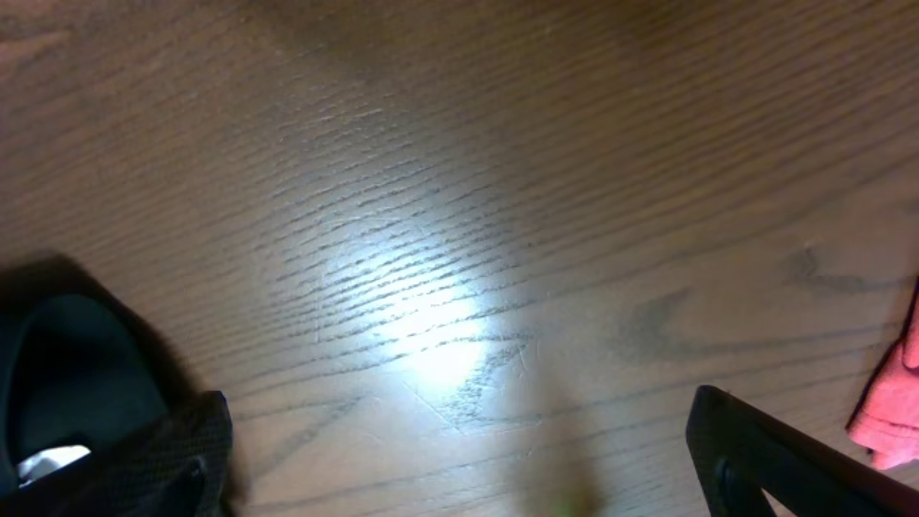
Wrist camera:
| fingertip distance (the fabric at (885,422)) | 27.1 centimetres |
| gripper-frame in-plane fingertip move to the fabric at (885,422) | right 22.3 centimetres and down 10.7 centimetres |
